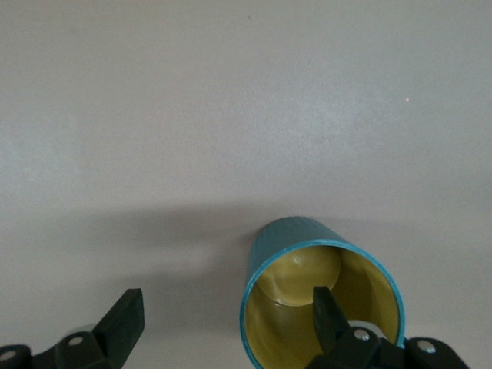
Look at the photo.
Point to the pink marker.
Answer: can't see any pink marker
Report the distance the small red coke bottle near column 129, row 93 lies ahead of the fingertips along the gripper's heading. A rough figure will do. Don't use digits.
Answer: not found
